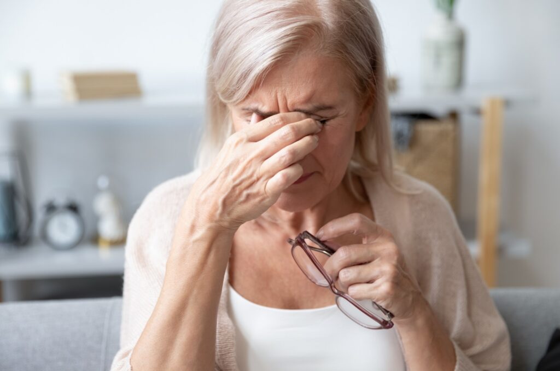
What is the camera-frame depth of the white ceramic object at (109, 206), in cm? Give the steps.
Edges: (102, 175), (113, 245)
Actual size parallel to the image plane: about 26.9 cm
Size in pixels = sqrt((113 - 102)^2 + (245 - 175)^2) = 71 px
Focal length: about 670 px
Depth = focal length * actual size / size in pixels = 670 * 26.9 / 71 = 253.8 cm
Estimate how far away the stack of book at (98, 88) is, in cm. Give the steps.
Edges: (64, 86), (140, 84)
Actual size parallel to the image plane: about 26.9 cm
Size in pixels = sqrt((140 - 64)^2 + (86 - 84)^2) = 76 px
Depth = focal length * actual size / size in pixels = 670 * 26.9 / 76 = 237.1 cm
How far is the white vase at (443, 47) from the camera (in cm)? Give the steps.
Edges: (442, 13), (439, 90)
Actual size parallel to the image plane: about 27.7 cm
Size in pixels = sqrt((442 - 439)^2 + (90 - 13)^2) = 77 px
Depth = focal length * actual size / size in pixels = 670 * 27.7 / 77 = 241.0 cm
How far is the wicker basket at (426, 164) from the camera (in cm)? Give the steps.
Edges: (453, 113), (453, 210)
Actual size parallel to the image plane: about 34.5 cm
Size in pixels = 210 - 113 = 97 px
Depth = focal length * actual size / size in pixels = 670 * 34.5 / 97 = 238.3 cm
